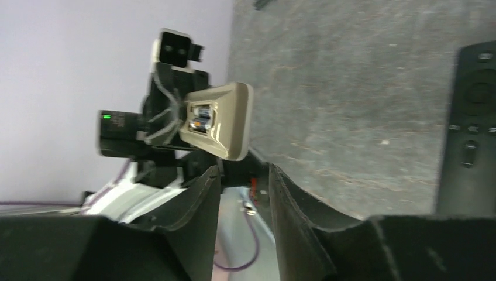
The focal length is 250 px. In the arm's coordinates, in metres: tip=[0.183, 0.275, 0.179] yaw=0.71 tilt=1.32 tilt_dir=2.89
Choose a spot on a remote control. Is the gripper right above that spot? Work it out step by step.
Remote control: at (467, 181)
Going straight down, the gripper lands at: (425, 162)
Offset right in the image: about 0.036 m
Offset up in the image: about -0.012 m
Image right, in the arm's axes = (cos(yaw), sin(yaw)) = (cos(0.71), sin(0.71)) = (0.758, 0.652)
Image up, in the arm's axes = (-sin(yaw), cos(yaw)) = (-0.652, 0.758)
Move = offset right * image right + offset up * image up = 0.036 * (0.758, 0.652) + (-0.012) * (-0.652, 0.758) = (0.035, 0.014) m
New position = tip + move = (0.183, 0.275) + (0.035, 0.014) = (0.218, 0.289) m
Length of the move = sqrt(0.035^2 + 0.014^2) = 0.038 m
Lined up (within 0.02 m)? 0.038 >= 0.02, so no
